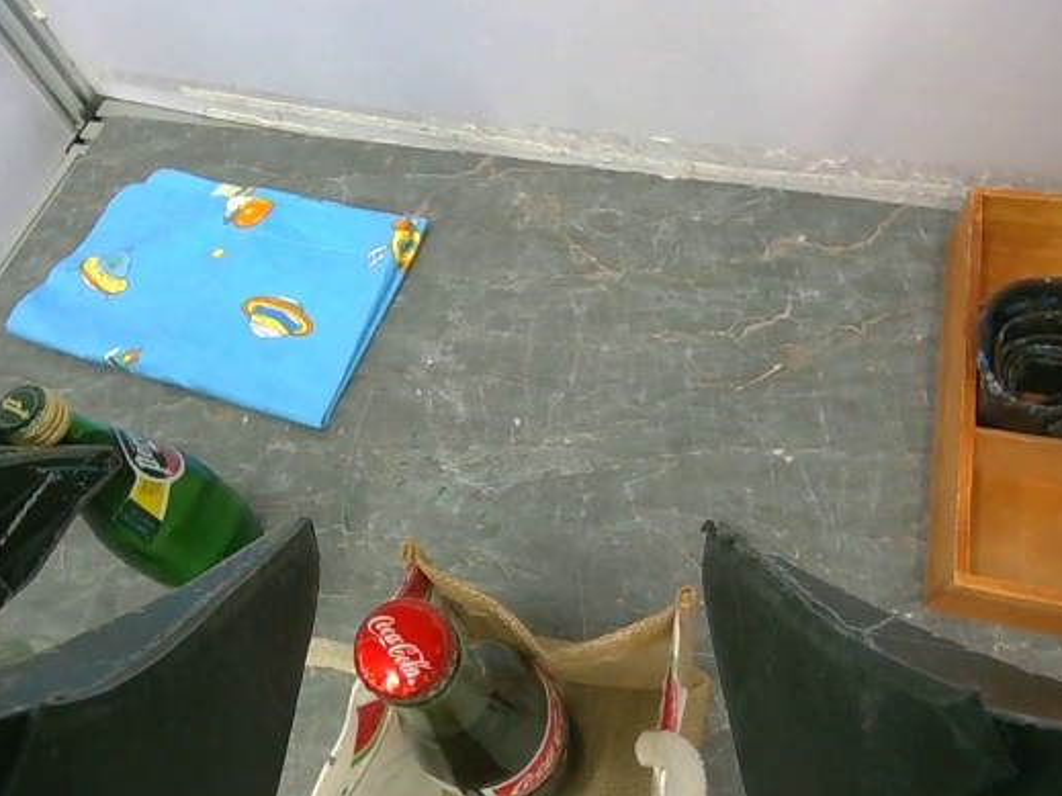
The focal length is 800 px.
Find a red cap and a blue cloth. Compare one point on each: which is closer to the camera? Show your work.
Red cap: pixel (406, 647), depth: about 20.6 cm
Blue cloth: pixel (228, 291), depth: about 59.0 cm
Depths: 20.6 < 59.0
Closer: red cap
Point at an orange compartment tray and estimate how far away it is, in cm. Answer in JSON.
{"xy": [1052, 531], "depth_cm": 43.0}
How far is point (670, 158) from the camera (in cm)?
58.0
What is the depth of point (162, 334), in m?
0.580
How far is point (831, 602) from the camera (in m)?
0.101
